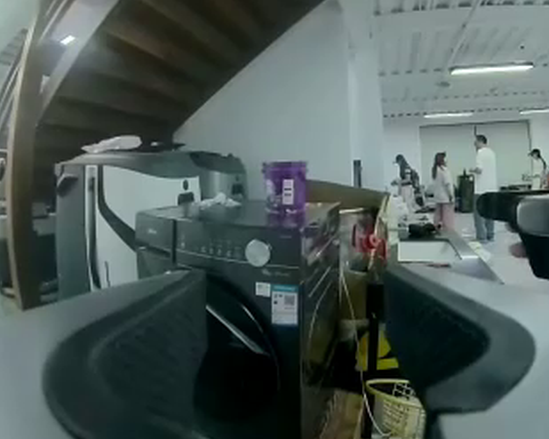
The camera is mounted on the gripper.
range the washing machine located at (254, 297) to the spot at pixel (491, 132) = 5.47 m
extra depth of the spot at pixel (525, 137) over the washing machine located at (254, 297) = 2.97 m
the spot at pixel (491, 132) distance from viewpoint = 3.92 m
